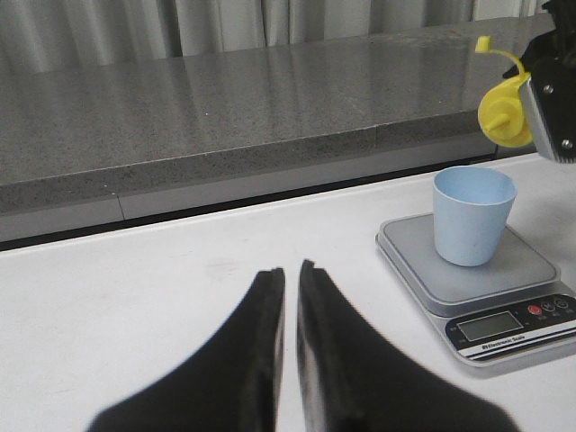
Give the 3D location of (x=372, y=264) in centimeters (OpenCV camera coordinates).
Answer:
(9.9, 8.1, 52.2)

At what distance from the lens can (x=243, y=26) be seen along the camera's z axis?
112.4 centimetres

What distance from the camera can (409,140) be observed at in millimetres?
664

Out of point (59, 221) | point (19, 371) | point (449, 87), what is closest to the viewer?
point (19, 371)

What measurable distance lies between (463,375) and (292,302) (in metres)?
0.176

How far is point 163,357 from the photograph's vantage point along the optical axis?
425mm

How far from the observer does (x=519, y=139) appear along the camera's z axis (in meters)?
0.404

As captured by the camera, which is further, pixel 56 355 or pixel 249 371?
pixel 56 355

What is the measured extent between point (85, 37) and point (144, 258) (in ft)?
2.464

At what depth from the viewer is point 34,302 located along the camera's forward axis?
50.4 centimetres

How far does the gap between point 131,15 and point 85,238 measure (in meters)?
0.694

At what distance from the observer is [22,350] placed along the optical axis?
44.4 centimetres

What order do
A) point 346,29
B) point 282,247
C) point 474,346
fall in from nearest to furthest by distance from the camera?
1. point 474,346
2. point 282,247
3. point 346,29

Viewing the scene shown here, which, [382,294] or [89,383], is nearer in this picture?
[89,383]

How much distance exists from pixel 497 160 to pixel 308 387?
28.38 inches

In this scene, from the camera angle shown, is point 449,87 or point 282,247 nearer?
point 282,247

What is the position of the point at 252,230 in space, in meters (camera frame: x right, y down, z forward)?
(-0.049, 0.047, 0.597)

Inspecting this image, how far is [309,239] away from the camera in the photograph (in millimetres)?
572

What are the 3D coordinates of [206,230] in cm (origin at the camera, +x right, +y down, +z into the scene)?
(-11.2, 4.8, 60.4)

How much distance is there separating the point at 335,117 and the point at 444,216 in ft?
0.967

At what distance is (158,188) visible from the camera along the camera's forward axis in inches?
23.99

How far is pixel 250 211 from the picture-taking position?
641mm

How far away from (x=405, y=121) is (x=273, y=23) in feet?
2.073
